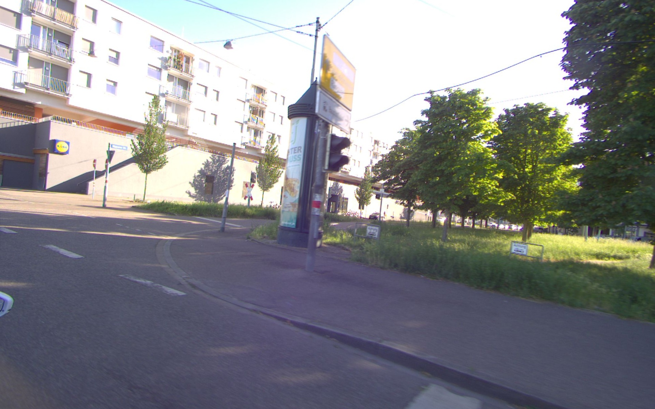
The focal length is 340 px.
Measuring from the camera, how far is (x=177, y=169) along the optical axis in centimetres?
3461

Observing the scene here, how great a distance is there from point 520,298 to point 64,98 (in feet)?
122

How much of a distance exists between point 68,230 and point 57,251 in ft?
10.8

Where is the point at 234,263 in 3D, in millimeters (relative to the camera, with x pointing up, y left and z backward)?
(-1126, 2206, -7895)

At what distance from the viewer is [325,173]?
7.39 metres

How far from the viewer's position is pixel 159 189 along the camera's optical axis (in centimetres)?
3321

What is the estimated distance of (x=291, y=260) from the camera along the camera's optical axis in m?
8.70

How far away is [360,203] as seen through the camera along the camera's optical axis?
212ft

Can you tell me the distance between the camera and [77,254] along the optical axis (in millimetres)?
7047

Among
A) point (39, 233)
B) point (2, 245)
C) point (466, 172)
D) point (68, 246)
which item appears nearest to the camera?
point (2, 245)

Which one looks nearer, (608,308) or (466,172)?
(608,308)

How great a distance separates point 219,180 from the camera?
39.3 metres

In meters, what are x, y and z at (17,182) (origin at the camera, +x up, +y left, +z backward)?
(2.57, 26.51, -28.68)

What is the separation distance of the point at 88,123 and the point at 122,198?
34.5 feet

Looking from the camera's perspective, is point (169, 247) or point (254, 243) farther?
point (254, 243)

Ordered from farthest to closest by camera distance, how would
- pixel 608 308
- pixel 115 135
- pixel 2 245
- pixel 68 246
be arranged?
pixel 115 135 > pixel 68 246 > pixel 2 245 > pixel 608 308

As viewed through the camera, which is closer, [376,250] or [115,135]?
[376,250]

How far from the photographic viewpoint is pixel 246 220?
74.8ft

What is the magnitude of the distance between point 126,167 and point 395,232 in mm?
25001

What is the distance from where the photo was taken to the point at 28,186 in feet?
95.9

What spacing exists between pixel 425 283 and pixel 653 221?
26.9 feet

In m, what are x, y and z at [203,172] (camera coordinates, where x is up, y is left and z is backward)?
(4.42, 13.89, -37.41)

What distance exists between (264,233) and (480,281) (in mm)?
7745
